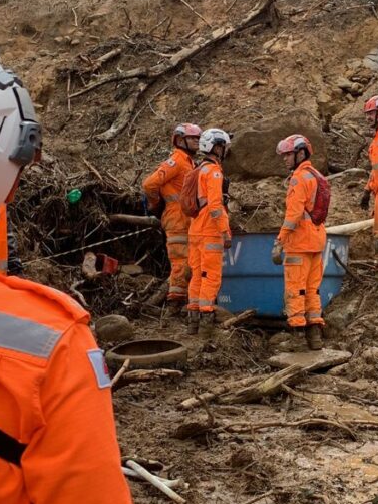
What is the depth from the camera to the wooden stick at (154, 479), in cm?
541.6
